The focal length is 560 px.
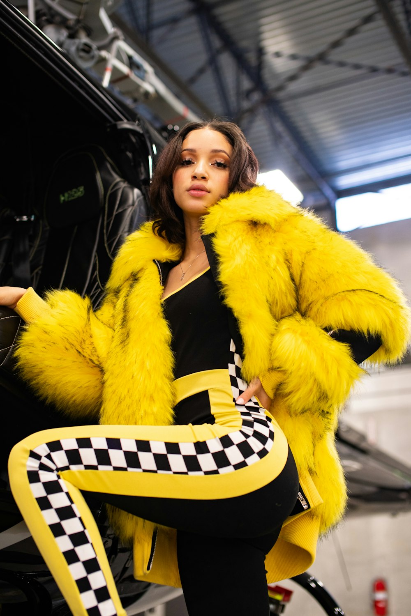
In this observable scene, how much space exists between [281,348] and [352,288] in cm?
22

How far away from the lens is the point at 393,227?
9.32 metres

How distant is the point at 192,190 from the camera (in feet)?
5.17

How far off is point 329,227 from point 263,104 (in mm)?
6019

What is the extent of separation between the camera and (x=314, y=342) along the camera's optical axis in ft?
4.13

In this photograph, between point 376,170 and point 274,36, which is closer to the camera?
point 274,36

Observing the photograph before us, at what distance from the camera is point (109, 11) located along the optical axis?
3.10 metres

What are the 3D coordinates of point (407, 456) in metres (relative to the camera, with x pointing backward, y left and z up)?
(-6.78, -2.44, -1.80)

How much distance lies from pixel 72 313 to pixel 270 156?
769cm

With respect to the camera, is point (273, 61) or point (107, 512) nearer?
point (107, 512)

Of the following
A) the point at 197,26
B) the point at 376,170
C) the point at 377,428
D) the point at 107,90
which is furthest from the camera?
the point at 376,170

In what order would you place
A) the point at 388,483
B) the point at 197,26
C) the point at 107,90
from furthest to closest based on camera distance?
the point at 197,26 → the point at 388,483 → the point at 107,90

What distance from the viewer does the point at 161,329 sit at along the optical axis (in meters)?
1.40

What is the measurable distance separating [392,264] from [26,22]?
27.5ft

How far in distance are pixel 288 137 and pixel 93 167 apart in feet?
21.6

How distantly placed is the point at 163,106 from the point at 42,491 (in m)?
3.45

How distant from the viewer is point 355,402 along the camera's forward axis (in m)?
8.09

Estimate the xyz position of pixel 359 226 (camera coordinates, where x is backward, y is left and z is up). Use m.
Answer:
(-9.67, -2.66, 1.40)

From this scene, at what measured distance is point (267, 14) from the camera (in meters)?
5.92

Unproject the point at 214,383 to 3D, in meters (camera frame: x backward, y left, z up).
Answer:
(-1.28, -0.02, -0.17)

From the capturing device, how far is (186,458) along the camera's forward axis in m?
1.12

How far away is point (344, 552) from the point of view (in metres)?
5.20

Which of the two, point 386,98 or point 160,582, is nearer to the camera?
point 160,582
